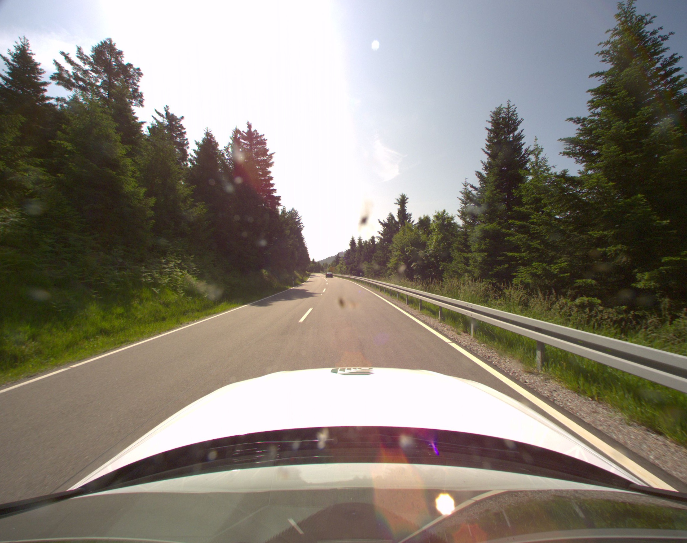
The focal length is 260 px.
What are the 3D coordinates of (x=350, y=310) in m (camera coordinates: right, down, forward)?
(0.08, 1.56, 9.97)

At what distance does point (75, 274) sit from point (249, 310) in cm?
570

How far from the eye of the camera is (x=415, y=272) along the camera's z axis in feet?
107

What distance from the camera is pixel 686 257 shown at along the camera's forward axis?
7.04m

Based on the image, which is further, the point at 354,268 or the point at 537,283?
the point at 354,268

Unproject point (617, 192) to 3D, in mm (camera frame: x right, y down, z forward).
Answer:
(11060, -3135, 10540)

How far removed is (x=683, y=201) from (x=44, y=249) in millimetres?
21472

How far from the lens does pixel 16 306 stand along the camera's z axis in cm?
649

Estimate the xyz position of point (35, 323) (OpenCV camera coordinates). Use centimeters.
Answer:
(-786, 132, 646)

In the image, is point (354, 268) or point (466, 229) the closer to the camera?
point (466, 229)

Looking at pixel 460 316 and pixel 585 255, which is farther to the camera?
pixel 585 255

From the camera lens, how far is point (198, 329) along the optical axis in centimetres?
756

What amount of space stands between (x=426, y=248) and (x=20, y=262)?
31.6m

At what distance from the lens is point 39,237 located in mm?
8862

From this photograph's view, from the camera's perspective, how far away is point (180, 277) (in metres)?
14.2

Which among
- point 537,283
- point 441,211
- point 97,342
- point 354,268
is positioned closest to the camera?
point 97,342

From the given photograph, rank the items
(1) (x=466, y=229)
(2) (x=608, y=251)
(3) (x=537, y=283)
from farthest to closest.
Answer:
(1) (x=466, y=229)
(3) (x=537, y=283)
(2) (x=608, y=251)

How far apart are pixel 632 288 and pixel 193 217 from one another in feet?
81.8

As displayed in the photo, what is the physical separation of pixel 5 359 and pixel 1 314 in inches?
55.9

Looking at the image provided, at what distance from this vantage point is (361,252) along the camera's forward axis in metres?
78.0

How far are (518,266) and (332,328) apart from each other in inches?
512

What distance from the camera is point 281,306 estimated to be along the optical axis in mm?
12229

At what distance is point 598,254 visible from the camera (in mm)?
10986
